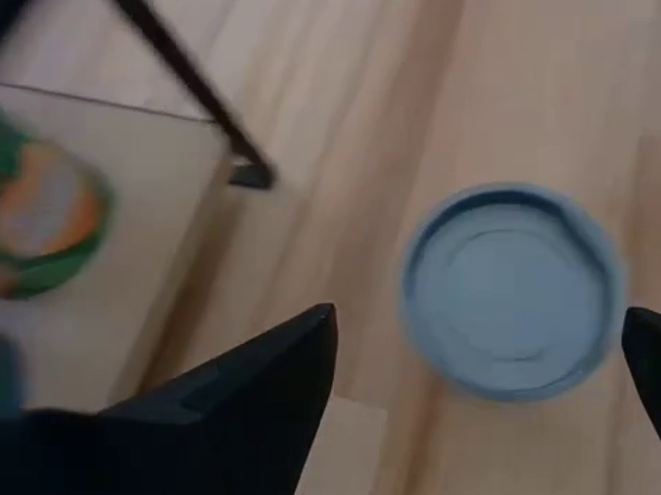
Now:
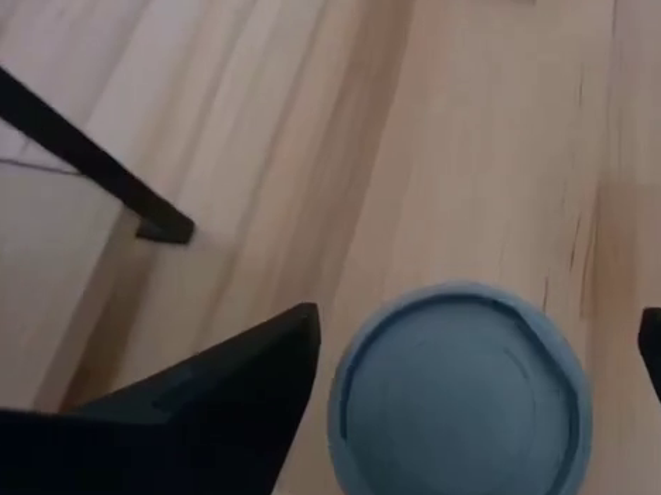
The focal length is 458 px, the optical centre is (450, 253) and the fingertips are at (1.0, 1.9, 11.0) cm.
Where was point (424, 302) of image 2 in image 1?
[479, 200]
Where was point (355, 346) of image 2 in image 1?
[418, 234]
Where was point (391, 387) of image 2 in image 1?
[447, 270]
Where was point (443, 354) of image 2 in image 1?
[490, 242]
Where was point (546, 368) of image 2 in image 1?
[584, 259]
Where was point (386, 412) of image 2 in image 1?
[444, 288]
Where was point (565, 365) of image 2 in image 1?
[603, 256]
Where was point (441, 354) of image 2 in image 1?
[489, 242]
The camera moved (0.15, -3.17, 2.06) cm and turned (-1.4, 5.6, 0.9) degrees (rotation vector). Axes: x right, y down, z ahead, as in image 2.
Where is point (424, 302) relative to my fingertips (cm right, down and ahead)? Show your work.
Same point in image 1: (479, 200)
Lens distortion: small
Without the rotation = (479, 200) rotated by (1.4, -5.6, -0.9) degrees = (433, 189)
Disparity in y = 189 − 302 = -113 px
Pixels from centre = 189 − 253 = -64 px
Depth = (focal length × move down − pixels from centre × move ahead) ÷ disparity = (458 × (-3.17) − (-64) × 2.06) ÷ (-113) = (-1451.86 − (-131.84)) ÷ (-113) = -1320.02 ÷ (-113) = 11.7 cm
Right of the camera = (x − centre x) × depth ÷ focal length = (424 − 450) × 11.7 ÷ 458 = -0.7 cm
Down from the camera = (y − centre y) × depth ÷ focal length = (302 − 253) × 11.7 ÷ 458 = 1.3 cm
Offset = (right, down, depth) − fingertips = (-0.7, 1.3, 11.7) − (1.0, 1.9, 11.0) = (-1.7, -0.6, 0.7) cm
Between the fingers? maybe
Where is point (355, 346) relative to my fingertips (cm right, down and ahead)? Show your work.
Same point in image 1: (418, 234)
Lens distortion: small
Without the rotation = (418, 234) rotated by (1.4, -5.6, -0.9) degrees = (372, 223)
Disparity in y = 223 − 346 = -123 px
Pixels from centre = 223 − 253 = -30 px
Depth = (focal length × move down − pixels from centre × move ahead) ÷ disparity = (458 × (-3.17) − (-30) × 2.06) ÷ (-123) = (-1451.86 − (-61.8)) ÷ (-123) = -1390.06 ÷ (-123) = 11.3 cm
Right of the camera = (x − centre x) × depth ÷ focal length = (355 − 450) × 11.3 ÷ 458 = -2.3 cm
Down from the camera = (y − centre y) × depth ÷ focal length = (346 − 253) × 11.3 ÷ 458 = 2.3 cm
Offset = (right, down, depth) − fingertips = (-2.3, 2.3, 11.3) − (1.0, 1.9, 11.0) = (-3.3, 0.4, 0.3) cm
Between the fingers? maybe
